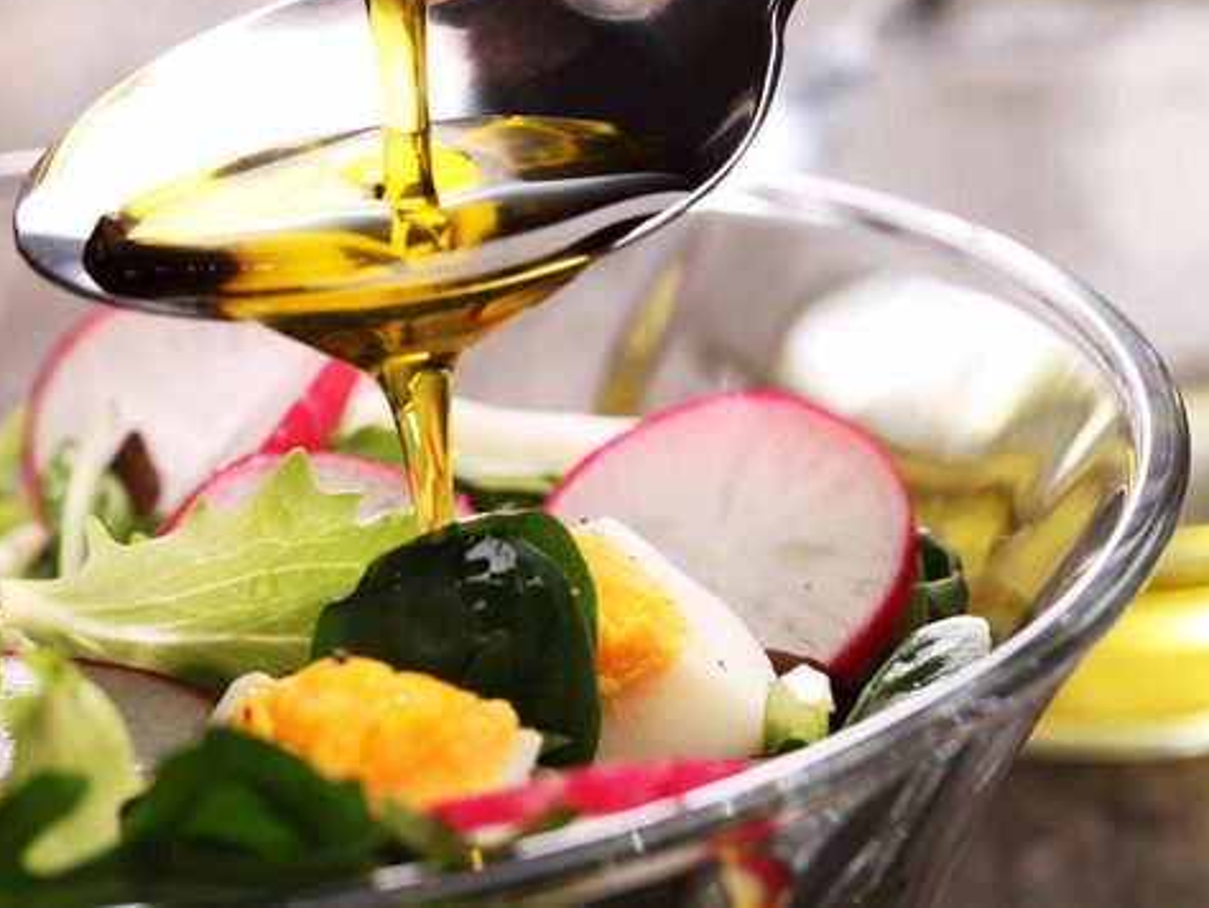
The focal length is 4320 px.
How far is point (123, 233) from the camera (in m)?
0.469
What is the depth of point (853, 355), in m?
0.527
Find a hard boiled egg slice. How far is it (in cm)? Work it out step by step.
Location: (386, 730)
Edge pixels: (225, 697), (534, 758)
Size in the image = √((534 − 225)² + (758 − 697)²) = 315 px
Real size ≈ 3.1 cm
Depth = focal length × real size / size in the image = 4320 × 3.1 / 315 = 42.5 cm
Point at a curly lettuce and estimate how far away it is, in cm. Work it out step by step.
Location: (210, 585)
Edge pixels: (6, 626), (414, 529)
Size in the image = √((414 − 6)² + (626 − 529)²) = 419 px
Real size ≈ 4.6 cm
Depth = focal length × real size / size in the image = 4320 × 4.6 / 419 = 47.4 cm
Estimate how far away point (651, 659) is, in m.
0.466
